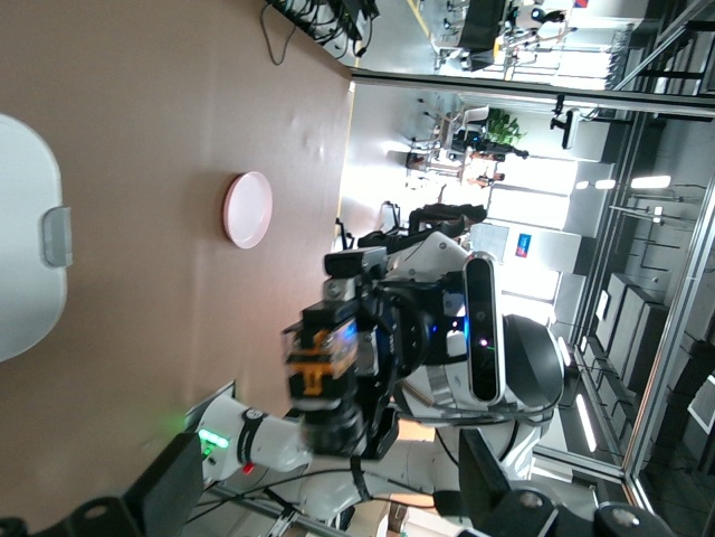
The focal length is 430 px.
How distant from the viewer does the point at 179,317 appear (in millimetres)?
907

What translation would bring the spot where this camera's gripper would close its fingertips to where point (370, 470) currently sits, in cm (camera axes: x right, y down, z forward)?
(2.9, 33.2, 69.9)

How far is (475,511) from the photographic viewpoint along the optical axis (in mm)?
126

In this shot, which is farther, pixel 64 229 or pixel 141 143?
pixel 141 143

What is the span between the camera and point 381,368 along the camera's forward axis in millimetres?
329

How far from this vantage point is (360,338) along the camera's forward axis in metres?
0.315

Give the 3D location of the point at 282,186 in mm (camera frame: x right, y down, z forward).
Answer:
(-222, -245, 1220)

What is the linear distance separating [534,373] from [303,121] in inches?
41.08

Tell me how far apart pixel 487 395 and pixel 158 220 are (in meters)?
0.674

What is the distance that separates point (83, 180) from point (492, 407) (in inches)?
25.34

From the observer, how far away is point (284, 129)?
1164 mm

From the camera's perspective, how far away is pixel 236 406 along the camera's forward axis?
108.0 cm

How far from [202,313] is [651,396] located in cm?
133.5

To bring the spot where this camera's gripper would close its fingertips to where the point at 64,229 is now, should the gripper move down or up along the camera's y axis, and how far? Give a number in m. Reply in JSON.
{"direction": "up", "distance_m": 0.111}

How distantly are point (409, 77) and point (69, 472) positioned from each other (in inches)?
54.71

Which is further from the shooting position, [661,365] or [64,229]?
[661,365]

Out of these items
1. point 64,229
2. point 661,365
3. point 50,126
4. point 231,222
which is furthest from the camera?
point 661,365

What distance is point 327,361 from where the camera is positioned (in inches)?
9.81

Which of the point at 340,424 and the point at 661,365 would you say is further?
the point at 661,365

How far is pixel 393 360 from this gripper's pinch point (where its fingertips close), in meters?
0.183

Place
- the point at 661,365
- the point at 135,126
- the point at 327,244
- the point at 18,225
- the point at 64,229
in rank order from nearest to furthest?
the point at 18,225 < the point at 64,229 < the point at 135,126 < the point at 661,365 < the point at 327,244

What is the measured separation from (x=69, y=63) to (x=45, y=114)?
8.1 centimetres

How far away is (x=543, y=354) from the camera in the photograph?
0.446 m

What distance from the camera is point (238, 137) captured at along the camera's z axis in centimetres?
98.0

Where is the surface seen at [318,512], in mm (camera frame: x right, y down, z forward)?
(-89, 506, 910)

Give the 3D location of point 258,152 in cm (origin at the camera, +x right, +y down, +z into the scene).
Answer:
(-25.3, -29.8, 106.8)

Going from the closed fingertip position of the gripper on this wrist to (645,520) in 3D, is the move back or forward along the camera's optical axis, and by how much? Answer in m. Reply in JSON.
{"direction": "back", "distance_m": 0.071}
